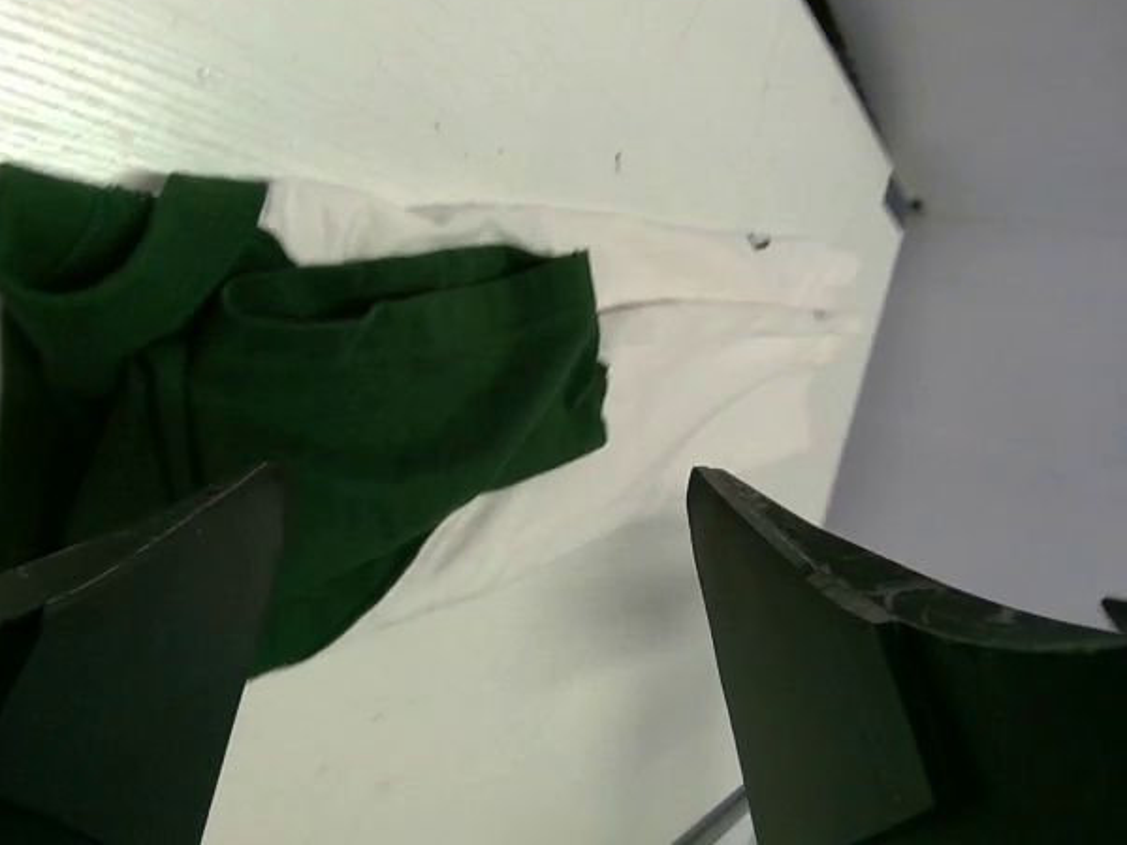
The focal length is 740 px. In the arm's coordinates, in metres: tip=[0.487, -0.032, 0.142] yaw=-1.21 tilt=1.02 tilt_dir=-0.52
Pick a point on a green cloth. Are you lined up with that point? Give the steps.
Green cloth: at (175, 360)
Going straight down, the gripper lands at: (224, 392)
Offset right in the image ≈ -0.012 m
Offset up in the image ≈ 0.012 m
Image right, in the arm's axes = (cos(yaw), sin(yaw)) = (cos(-1.21), sin(-1.21)) = (0.353, -0.936)
Image up, in the arm's axes = (-sin(yaw), cos(yaw)) = (0.936, 0.353)
Move = offset right × image right + offset up × image up = -0.012 × (0.353, -0.936) + 0.012 × (0.936, 0.353) = (0.007, 0.015) m
Target = tip + move = (0.487, -0.032) + (0.007, 0.015) = (0.494, -0.017) m
Distance to move = √(0.007² + 0.015²) = 0.017 m
Lined up (within 0.02 m)? 0.017 < 0.02, so yes
